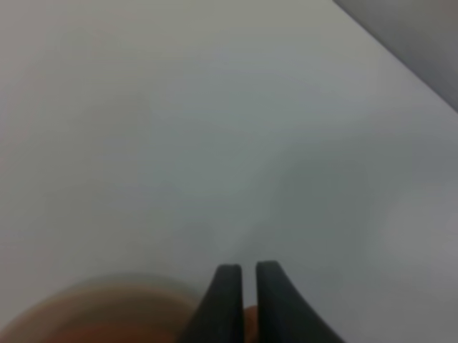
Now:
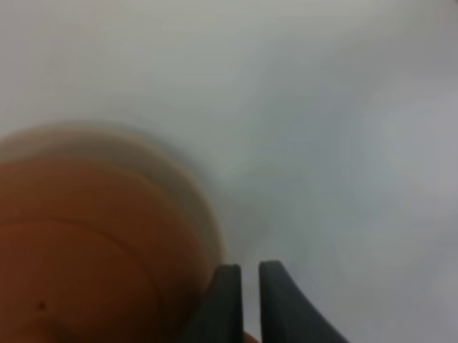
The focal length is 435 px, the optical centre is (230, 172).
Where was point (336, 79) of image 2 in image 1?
[396, 224]
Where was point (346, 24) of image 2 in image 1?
[402, 175]
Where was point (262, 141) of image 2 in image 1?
[329, 282]
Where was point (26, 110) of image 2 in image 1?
[116, 250]
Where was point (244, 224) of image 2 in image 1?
out of view
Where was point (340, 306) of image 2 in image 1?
out of view
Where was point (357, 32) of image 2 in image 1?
[413, 182]
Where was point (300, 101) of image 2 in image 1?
[364, 244]
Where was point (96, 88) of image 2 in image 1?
[178, 229]
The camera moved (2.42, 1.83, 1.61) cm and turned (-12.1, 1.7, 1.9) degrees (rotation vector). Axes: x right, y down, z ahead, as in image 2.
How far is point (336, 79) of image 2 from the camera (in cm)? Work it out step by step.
In image 1: (396, 224)
Lens distortion: small
Corrected for the turn = (396, 224) rotated by (12.1, -1.7, -1.9) degrees = (381, 126)
Shift in y = 126 - 79 = 47 px
Pixels from centre = 126 - 172 = -46 px
Depth = (focal length * move down - pixels from centre * move ahead) / shift = (435 * 1.83 - (-46) * 1.61) / 47 = (796.05 - (-74.06)) / 47 = 870.11 / 47 = 18.5 cm
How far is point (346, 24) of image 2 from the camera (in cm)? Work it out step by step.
In image 1: (402, 175)
Lens distortion: small
Corrected for the turn = (402, 175) rotated by (12.1, -1.7, -1.9) degrees = (389, 77)
Shift in y = 77 - 24 = 53 px
Pixels from centre = 77 - 172 = -95 px
Depth = (focal length * move down - pixels from centre * move ahead) / shift = (435 * 1.83 - (-95) * 1.61) / 53 = (796.05 - (-152.95)) / 53 = 949 / 53 = 17.9 cm
